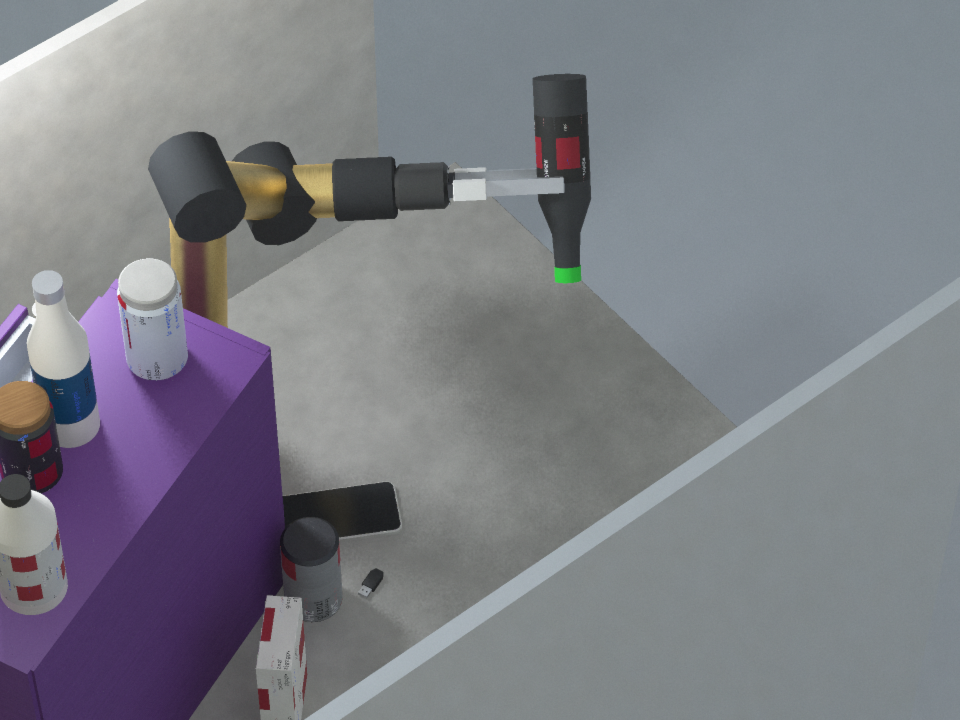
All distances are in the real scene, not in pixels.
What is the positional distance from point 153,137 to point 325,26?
266 millimetres

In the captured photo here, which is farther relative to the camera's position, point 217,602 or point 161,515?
point 217,602

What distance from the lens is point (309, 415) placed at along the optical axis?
12.554 feet

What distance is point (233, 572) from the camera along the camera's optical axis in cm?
351.3

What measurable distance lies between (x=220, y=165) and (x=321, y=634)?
0.593 metres

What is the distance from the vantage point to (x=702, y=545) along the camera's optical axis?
10.321ft

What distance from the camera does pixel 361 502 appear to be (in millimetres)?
3739

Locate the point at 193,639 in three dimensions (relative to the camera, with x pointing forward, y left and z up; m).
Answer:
(3.482, 0.310, -0.303)

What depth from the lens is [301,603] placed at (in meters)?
3.485

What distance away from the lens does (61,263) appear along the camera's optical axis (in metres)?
3.975

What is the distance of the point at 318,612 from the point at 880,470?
2.275ft

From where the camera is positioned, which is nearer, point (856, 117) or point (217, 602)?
point (217, 602)

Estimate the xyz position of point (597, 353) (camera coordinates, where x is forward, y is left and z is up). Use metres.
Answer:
(3.884, -0.142, 0.008)

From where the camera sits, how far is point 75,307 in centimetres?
405.3

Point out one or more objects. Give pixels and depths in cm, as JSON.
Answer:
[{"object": "bottle", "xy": [564, 161], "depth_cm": 357.4}]

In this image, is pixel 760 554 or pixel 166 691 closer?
pixel 760 554

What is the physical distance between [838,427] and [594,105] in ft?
6.439

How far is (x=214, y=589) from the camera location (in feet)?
11.418
